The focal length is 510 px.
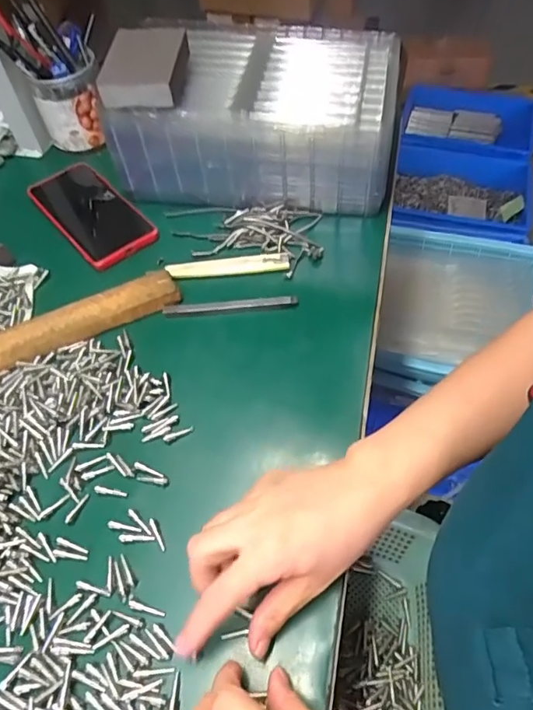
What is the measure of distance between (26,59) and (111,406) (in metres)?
0.375

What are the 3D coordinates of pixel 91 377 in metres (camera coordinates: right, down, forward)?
(-0.146, 0.019, 0.431)

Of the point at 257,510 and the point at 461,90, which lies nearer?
the point at 257,510

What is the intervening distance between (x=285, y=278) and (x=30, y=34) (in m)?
0.376

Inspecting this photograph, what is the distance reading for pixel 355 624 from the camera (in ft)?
1.432

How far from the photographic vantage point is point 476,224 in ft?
4.300

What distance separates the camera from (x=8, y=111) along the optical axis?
23.53 inches

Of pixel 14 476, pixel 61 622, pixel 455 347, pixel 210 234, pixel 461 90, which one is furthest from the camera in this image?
pixel 461 90

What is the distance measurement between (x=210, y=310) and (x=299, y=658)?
294mm

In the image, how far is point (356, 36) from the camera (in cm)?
54.3

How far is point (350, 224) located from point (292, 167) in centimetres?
8.7

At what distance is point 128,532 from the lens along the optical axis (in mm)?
362

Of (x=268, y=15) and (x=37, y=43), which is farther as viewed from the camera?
(x=268, y=15)

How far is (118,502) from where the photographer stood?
1.234ft

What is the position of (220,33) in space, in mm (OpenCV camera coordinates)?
(-47, -335, 556)

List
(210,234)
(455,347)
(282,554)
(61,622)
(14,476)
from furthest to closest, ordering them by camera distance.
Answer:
1. (455,347)
2. (210,234)
3. (14,476)
4. (61,622)
5. (282,554)

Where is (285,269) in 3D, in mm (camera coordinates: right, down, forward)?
(19, -83, 509)

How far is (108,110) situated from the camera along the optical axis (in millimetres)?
490

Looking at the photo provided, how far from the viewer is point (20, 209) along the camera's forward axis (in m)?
0.652

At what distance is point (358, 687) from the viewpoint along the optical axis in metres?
0.396

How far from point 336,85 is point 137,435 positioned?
0.382 m

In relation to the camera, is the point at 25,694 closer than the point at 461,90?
Yes

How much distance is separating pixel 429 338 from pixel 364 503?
518mm
